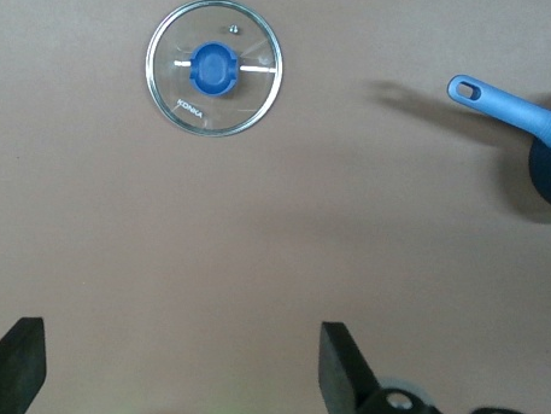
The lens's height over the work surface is 0.61 metres.
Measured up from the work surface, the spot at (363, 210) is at 0.00 metres.
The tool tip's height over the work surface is 0.46 metres.
